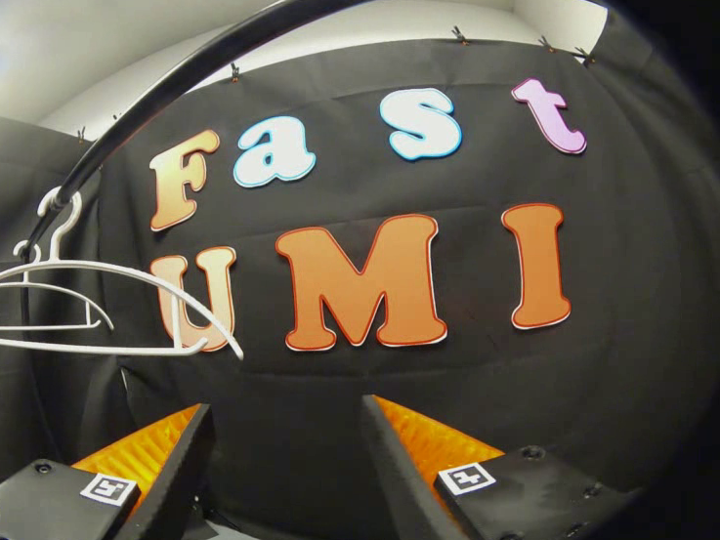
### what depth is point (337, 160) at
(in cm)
That's 76.3 cm.

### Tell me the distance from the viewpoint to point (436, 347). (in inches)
Looks like 25.2 in.

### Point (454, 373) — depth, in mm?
It's roughly 622 mm from the lens.

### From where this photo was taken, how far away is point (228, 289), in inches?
Estimated at 30.8 in.

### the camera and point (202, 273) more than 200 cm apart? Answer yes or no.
No.

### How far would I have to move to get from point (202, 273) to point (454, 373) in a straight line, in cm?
Best guess: 71.9 cm.

